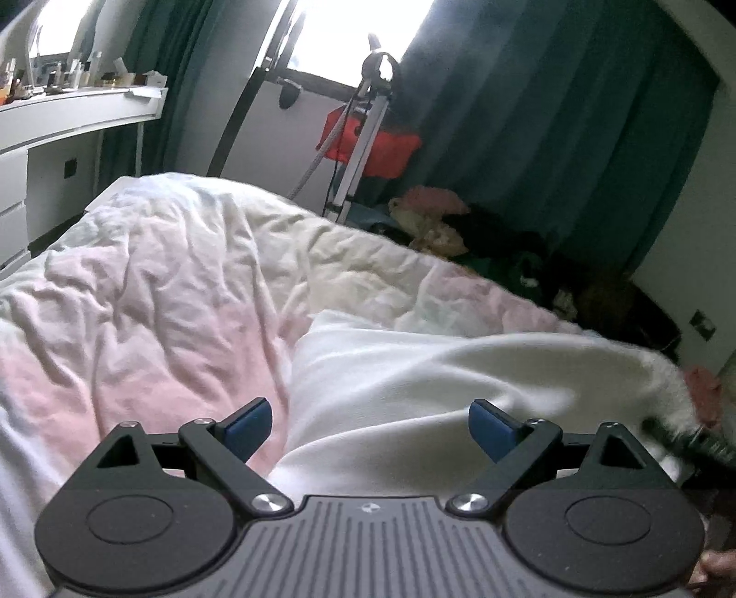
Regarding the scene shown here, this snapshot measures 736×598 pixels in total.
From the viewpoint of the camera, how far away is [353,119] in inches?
40.61

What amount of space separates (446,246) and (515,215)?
609 millimetres

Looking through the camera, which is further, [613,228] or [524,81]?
[613,228]

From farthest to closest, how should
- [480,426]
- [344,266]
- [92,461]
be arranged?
[344,266] → [480,426] → [92,461]

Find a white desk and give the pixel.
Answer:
(55, 133)

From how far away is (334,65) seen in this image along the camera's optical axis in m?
1.36

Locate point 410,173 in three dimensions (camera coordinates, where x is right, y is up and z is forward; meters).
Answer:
(0.171, 0.671, 1.484)

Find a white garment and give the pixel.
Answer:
[414, 382]

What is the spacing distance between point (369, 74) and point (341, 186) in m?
0.38

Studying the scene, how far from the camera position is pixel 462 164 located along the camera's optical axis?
1459 mm

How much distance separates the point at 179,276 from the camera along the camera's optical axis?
32.2cm

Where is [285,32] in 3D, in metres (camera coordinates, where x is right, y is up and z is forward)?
(-0.430, 1.412, 1.221)

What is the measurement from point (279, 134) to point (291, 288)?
1373mm

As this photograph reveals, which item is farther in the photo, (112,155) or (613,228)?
(613,228)

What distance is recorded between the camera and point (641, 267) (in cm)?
164.9

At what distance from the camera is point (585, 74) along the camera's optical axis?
1.13 m

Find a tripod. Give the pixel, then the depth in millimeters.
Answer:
[363, 138], 971 millimeters

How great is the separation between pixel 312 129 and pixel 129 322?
1.49 m

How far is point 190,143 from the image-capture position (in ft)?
4.75

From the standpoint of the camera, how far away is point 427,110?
4.324 ft
